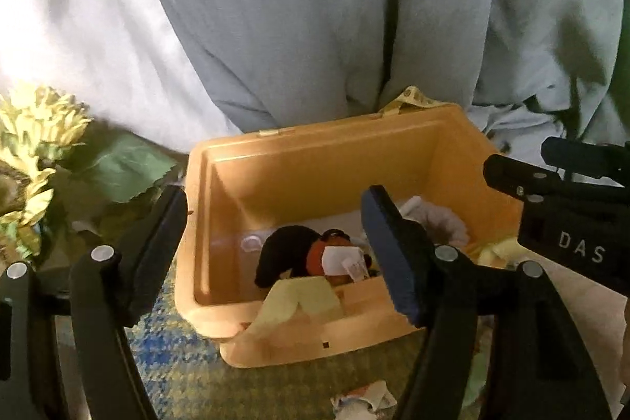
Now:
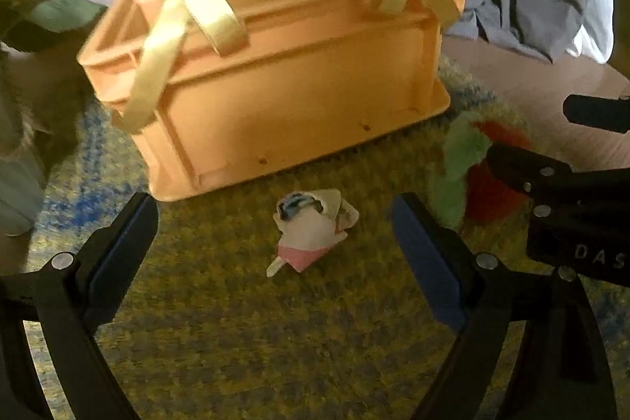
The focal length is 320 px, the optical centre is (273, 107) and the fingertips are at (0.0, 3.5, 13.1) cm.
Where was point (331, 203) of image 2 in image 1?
[378, 398]
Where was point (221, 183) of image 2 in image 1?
[286, 360]
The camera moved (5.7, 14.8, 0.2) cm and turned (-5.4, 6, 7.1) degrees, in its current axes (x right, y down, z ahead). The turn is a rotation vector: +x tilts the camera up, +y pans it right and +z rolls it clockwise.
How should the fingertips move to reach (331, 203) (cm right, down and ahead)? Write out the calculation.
In image 1: (378, 398)
Lens distortion: too large to triangulate
Estimated depth ~ 20.0 cm
Right of the camera ~ 3.8 cm
Down from the camera ~ 6.3 cm
Offset = (right, down, depth) - fingertips = (3.8, 6.3, 20.0) - (0.0, 3.5, 13.1) = (3.8, 2.8, 6.9) cm
Is that point where the fingertips would close? no
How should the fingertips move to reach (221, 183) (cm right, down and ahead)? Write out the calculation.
In image 1: (286, 360)
Lens distortion: too large to triangulate
Estimated depth ~ 24.8 cm
Right of the camera ~ -4.2 cm
Down from the camera ~ 6.0 cm
Offset = (right, down, depth) - fingertips = (-4.2, 6.0, 24.8) - (0.0, 3.5, 13.1) = (-4.2, 2.5, 11.7) cm
Is that point where the fingertips would close? no
